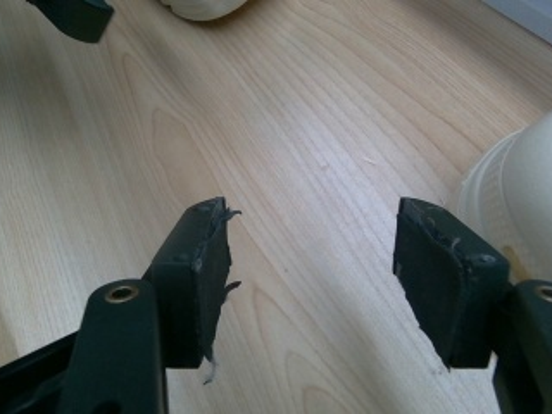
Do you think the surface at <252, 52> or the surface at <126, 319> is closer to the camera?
surface at <126, 319>

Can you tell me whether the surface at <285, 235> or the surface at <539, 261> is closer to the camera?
surface at <539, 261>

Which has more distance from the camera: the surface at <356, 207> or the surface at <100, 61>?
surface at <100, 61>

